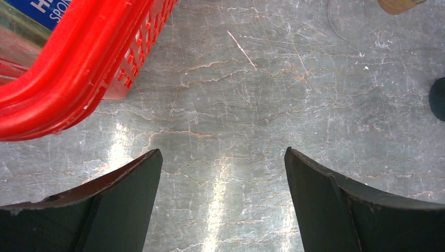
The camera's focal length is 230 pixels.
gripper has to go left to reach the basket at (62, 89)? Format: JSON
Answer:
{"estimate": true}
